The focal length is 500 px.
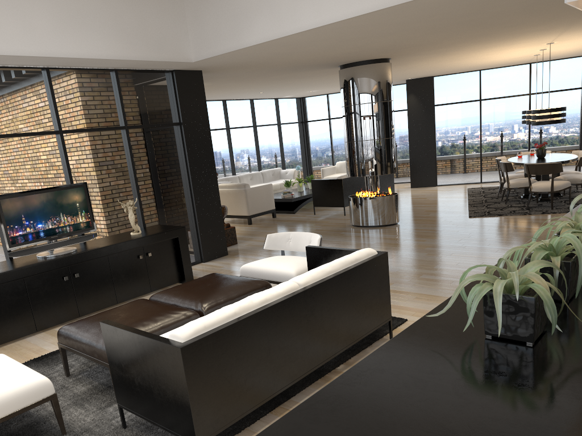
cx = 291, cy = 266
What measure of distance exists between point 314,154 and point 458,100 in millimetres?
4501

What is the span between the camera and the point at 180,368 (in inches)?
101

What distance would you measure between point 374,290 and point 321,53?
430 centimetres

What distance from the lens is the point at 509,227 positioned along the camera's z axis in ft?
25.0

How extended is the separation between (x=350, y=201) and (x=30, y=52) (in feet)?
17.9

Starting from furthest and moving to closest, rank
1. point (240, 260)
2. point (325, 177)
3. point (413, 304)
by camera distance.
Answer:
point (325, 177)
point (240, 260)
point (413, 304)

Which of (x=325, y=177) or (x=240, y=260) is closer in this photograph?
(x=240, y=260)

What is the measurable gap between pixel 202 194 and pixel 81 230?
2128 mm

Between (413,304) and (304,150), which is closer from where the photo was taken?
(413,304)

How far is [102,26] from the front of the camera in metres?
5.47

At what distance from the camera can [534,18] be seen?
19.5 feet

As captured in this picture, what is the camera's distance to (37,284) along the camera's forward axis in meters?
5.14

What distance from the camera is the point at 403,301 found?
16.4ft

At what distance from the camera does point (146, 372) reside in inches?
111

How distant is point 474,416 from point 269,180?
12.9 metres

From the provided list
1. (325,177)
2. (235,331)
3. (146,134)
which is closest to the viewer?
(235,331)

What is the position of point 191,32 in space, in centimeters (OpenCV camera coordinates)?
(-124, -292, 626)

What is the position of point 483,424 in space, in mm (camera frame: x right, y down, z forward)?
(422, 347, 1098)

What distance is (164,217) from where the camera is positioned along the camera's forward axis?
7.05 m

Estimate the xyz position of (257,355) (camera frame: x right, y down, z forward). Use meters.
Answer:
(-0.20, 0.52, 2.95)

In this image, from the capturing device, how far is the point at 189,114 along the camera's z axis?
7084mm

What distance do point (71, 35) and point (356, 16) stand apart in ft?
9.66
